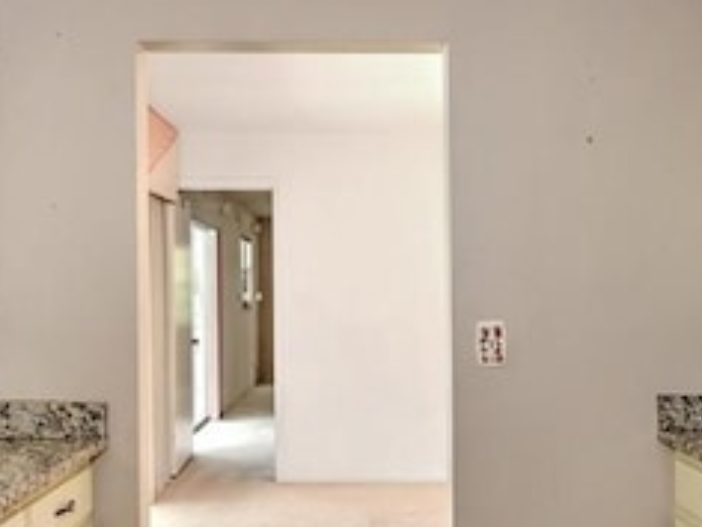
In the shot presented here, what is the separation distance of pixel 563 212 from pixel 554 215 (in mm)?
28

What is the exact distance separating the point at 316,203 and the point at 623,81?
3490 millimetres

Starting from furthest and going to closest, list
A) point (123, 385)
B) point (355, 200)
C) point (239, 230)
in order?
point (239, 230) > point (355, 200) > point (123, 385)

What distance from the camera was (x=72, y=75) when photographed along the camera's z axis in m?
2.56

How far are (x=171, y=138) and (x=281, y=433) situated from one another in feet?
6.82

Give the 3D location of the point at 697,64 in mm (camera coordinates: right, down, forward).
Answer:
(1030, -590, 2585)

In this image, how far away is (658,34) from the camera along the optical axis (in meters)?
2.58

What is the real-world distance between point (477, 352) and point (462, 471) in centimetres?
35

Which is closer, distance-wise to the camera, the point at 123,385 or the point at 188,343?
the point at 123,385

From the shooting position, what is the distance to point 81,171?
101 inches

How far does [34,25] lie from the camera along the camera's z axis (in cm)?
257

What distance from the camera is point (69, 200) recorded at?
8.39 feet

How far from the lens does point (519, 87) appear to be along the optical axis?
257cm

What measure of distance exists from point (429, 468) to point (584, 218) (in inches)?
143

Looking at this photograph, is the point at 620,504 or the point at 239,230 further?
the point at 239,230

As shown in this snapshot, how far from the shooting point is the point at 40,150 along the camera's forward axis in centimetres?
256

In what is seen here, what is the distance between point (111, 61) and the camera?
256 centimetres

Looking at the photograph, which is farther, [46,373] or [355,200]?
[355,200]

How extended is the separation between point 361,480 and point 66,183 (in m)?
3.86

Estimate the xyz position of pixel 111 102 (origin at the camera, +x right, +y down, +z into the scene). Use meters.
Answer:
(-0.69, -0.46, 2.56)

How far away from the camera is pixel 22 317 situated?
255 centimetres

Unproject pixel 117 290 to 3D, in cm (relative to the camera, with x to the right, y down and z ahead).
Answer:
(-68, 8, 254)

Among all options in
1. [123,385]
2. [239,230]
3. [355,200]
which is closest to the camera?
[123,385]
